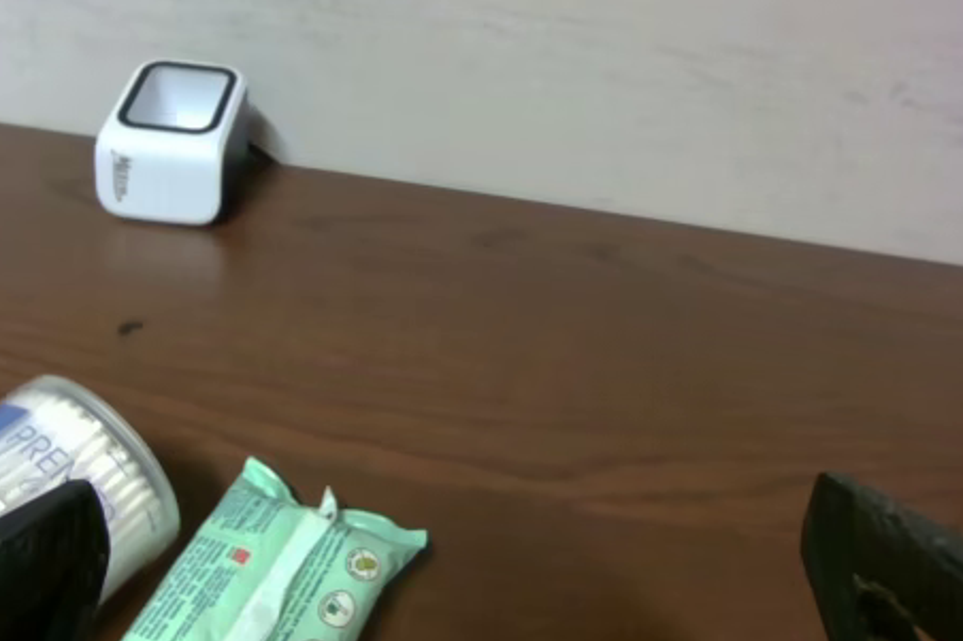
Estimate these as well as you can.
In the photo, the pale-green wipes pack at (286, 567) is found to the left of the gripper.
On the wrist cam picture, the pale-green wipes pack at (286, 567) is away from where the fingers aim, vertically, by 11.9 centimetres down.
